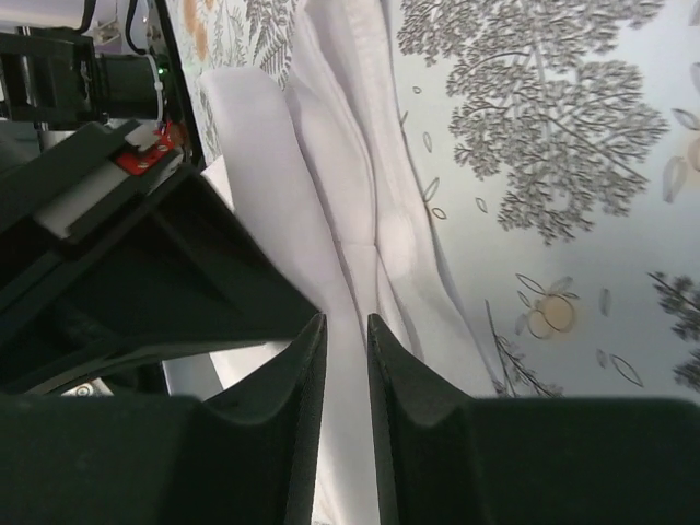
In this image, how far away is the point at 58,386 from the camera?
0.380ft

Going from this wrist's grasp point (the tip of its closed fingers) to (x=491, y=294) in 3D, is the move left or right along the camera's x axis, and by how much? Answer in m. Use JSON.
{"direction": "right", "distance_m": 0.048}

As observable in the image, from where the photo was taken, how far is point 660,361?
102 millimetres

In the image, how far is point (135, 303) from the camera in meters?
0.130

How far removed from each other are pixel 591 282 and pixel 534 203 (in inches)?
1.06

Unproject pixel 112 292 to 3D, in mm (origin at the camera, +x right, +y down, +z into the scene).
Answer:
(-71, 8, 127)

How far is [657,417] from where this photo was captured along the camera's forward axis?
33mm

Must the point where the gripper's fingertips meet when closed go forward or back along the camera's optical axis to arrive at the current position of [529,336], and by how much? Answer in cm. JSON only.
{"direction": "back", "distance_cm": 1.8}

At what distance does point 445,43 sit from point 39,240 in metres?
0.136

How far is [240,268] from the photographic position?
16.0cm

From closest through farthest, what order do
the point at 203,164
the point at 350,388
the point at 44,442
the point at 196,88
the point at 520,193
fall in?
the point at 44,442
the point at 520,193
the point at 350,388
the point at 196,88
the point at 203,164

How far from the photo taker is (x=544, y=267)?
0.124m

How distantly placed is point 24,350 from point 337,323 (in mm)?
105

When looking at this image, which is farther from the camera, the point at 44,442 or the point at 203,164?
the point at 203,164

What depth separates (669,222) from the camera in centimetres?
9.6

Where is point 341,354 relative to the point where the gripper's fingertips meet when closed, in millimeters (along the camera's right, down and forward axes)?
(-2, 17, 28)

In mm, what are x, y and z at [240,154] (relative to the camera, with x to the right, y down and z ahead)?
(-49, -50, 191)

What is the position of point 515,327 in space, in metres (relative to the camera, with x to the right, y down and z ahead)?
(0.052, 0.019, 0.135)

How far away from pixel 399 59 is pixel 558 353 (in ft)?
0.383

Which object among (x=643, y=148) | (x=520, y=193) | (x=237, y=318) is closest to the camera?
(x=643, y=148)

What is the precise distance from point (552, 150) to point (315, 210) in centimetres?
10.4

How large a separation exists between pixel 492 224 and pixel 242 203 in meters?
0.108

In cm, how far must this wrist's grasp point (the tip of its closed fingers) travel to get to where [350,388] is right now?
4.2

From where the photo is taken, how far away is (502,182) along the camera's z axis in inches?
5.16

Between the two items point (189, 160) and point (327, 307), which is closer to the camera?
point (327, 307)

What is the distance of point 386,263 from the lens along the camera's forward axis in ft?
0.607

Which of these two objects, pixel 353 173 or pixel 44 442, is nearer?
pixel 44 442
